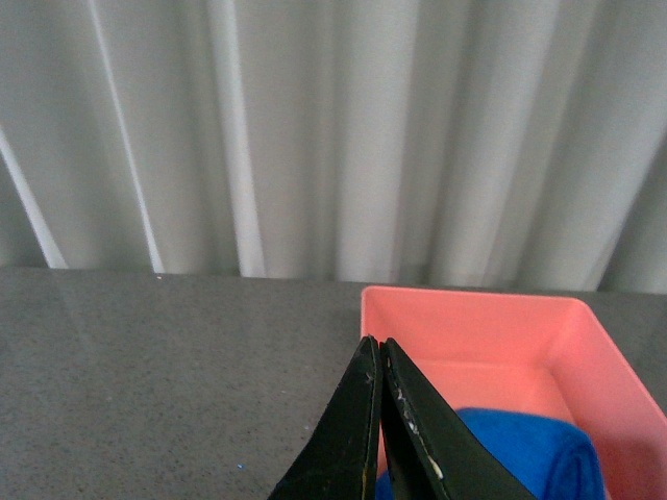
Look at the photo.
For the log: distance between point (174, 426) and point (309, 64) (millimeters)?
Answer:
425
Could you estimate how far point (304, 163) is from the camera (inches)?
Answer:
21.8
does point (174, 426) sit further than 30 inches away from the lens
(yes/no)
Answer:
no
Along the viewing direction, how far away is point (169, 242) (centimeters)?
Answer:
61.1
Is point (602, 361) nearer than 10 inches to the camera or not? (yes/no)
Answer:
no
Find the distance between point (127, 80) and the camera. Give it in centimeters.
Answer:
47.7
